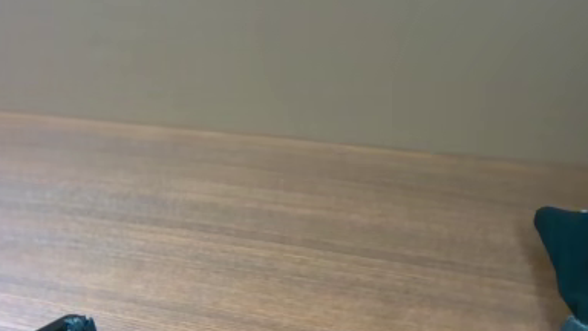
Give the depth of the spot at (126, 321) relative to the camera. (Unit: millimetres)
Somewhere near 365 millimetres.
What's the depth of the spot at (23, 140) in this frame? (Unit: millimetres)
I'd say 664 millimetres.
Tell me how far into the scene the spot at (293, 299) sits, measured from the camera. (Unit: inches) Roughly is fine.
It's roughly 15 inches from the lens.
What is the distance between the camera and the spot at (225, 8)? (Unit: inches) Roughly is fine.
Maybe 23 inches.
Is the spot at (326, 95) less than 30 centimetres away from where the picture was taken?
no
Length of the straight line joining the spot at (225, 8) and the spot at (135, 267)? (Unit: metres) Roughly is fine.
approx 0.33 metres
